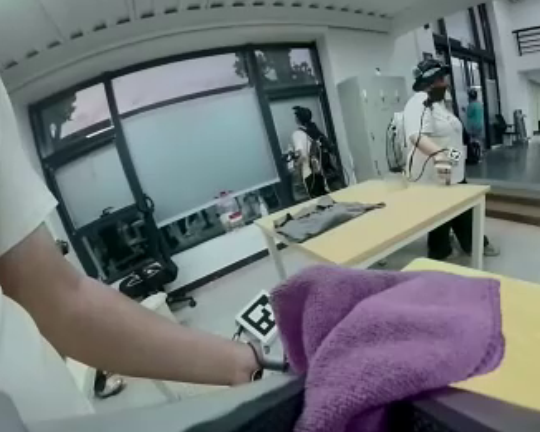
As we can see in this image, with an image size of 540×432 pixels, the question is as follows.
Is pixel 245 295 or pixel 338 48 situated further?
pixel 338 48

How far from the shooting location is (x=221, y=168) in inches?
121.45

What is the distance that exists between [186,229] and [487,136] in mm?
6119

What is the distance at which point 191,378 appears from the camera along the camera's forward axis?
0.315 m

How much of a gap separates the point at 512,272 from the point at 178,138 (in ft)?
11.225

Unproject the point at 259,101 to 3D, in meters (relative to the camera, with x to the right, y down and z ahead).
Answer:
(-0.177, -1.402, 3.128)

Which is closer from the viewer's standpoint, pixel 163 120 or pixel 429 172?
pixel 429 172

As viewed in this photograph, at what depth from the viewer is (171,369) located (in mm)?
308

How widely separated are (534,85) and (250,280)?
7.622 metres

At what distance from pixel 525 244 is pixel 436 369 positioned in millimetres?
2475

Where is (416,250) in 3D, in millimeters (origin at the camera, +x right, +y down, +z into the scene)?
(1278, 286, 1944)

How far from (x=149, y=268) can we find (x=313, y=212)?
172.9 centimetres

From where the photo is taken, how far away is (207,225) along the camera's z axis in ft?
10.098

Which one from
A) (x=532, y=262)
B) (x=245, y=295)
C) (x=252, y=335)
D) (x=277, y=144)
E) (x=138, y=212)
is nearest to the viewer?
(x=252, y=335)

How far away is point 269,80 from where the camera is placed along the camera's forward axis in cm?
314.6

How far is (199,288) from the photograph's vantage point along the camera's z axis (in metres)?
2.648

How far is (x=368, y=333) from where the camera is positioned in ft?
0.244

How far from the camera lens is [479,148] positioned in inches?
135.29

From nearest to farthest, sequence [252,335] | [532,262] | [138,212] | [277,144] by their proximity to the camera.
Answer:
[252,335], [532,262], [138,212], [277,144]

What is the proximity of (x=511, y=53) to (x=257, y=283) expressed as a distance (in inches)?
289.65

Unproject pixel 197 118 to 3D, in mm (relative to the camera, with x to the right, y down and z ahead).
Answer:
(-839, -1099, 2931)

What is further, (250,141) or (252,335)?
(250,141)

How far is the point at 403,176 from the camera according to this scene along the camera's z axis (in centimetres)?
132.3
